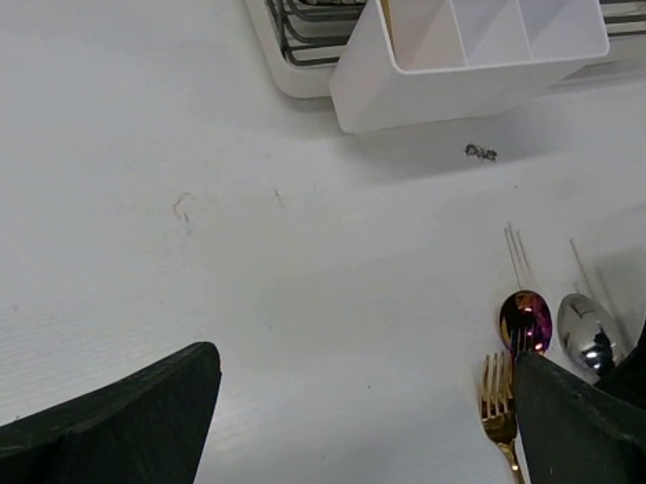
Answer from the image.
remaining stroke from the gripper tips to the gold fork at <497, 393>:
11.1 centimetres
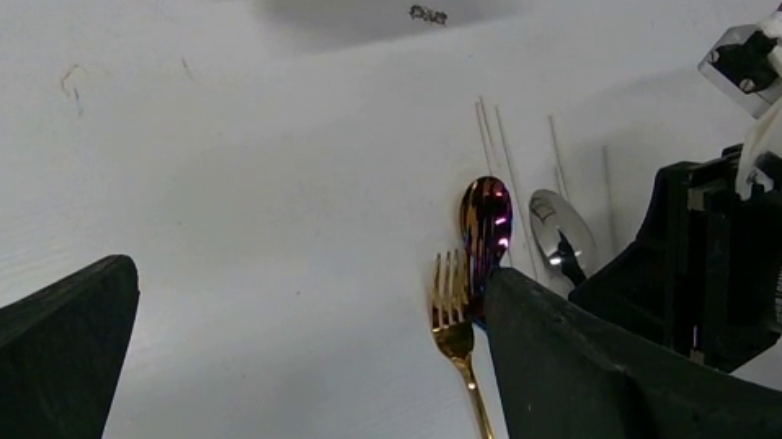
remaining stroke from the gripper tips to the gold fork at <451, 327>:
10.5 centimetres
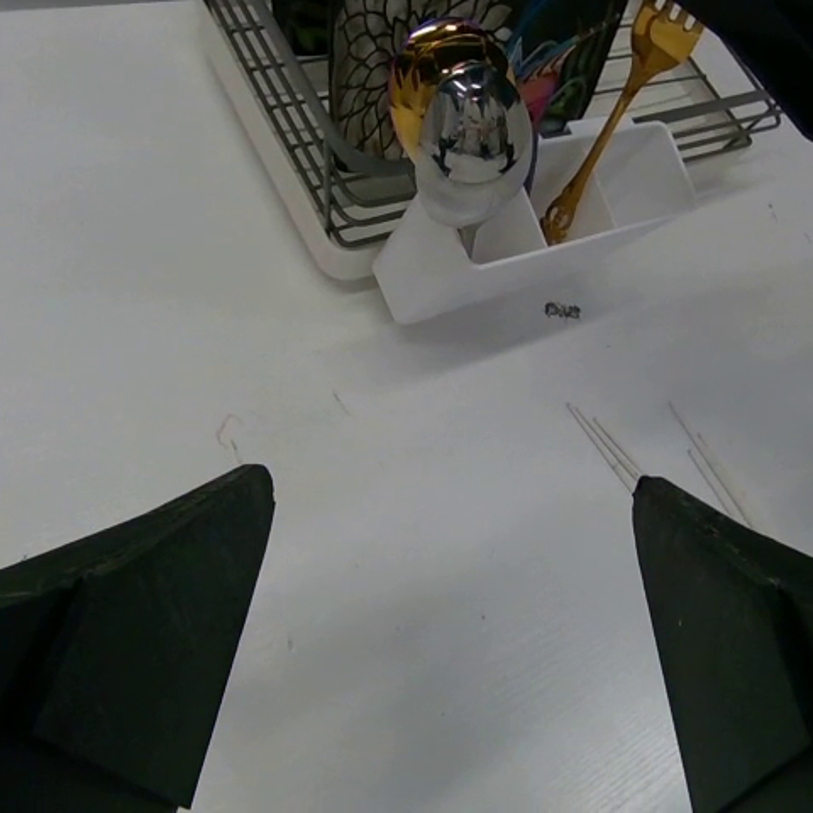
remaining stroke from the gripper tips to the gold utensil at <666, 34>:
17.6 centimetres
